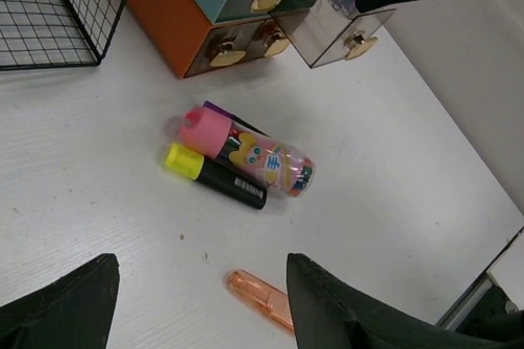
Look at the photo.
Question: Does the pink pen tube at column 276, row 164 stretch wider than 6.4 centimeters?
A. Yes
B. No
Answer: B

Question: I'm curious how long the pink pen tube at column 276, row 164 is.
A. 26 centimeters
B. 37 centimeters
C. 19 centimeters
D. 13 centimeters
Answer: D

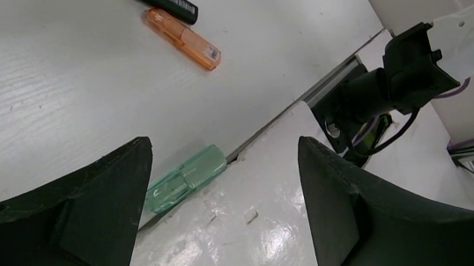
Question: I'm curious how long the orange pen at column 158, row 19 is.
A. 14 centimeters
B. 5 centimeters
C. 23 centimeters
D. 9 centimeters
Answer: D

